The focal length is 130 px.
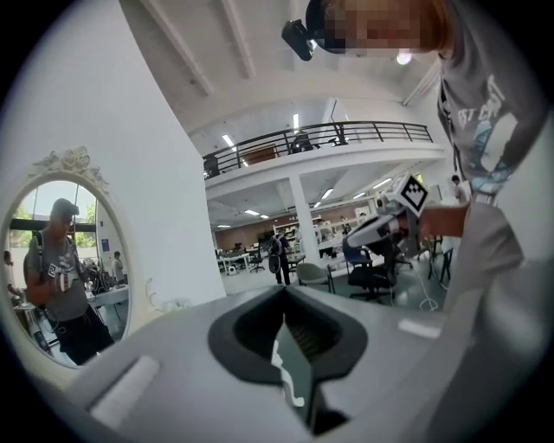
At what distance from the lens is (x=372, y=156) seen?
2588 millimetres

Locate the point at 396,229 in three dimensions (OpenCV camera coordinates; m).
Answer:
(0.239, 0.017, 0.212)

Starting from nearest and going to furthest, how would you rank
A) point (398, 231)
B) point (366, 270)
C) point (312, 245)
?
point (398, 231) → point (366, 270) → point (312, 245)

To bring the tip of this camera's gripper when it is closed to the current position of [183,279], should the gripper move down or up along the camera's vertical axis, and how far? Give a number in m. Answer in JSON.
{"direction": "down", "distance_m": 0.273}

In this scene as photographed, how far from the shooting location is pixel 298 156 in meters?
2.720

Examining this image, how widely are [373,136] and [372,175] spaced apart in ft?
3.898

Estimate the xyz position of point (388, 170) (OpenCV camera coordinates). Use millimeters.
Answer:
(3264, -1544, 3100)

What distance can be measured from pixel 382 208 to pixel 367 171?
391.6 cm

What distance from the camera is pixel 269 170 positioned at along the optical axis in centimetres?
280.9

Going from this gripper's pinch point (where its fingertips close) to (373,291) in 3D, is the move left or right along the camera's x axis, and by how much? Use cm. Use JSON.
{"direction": "right", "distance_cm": 129.0}

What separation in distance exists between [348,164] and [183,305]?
344.7cm

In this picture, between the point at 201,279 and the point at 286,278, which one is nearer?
the point at 201,279

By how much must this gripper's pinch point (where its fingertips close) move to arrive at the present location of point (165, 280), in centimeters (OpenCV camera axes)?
(-55.7, 23.5, 36.9)

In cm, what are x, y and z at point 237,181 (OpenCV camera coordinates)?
(-97.4, -93.4, 288.7)

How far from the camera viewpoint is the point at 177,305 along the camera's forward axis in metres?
0.429

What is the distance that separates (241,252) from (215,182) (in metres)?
3.096

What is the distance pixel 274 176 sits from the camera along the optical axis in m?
2.807

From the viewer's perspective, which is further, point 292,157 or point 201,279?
point 292,157

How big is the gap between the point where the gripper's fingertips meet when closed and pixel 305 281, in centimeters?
190.3

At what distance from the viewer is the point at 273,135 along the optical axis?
3.050m

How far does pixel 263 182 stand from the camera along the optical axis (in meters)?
2.832

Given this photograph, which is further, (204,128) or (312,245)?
(204,128)

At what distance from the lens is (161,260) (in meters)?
0.491

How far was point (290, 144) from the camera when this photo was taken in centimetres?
299.8

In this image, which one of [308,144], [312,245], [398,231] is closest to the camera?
[398,231]

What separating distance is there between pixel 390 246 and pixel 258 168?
9.613ft

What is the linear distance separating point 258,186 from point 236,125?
282.2 centimetres
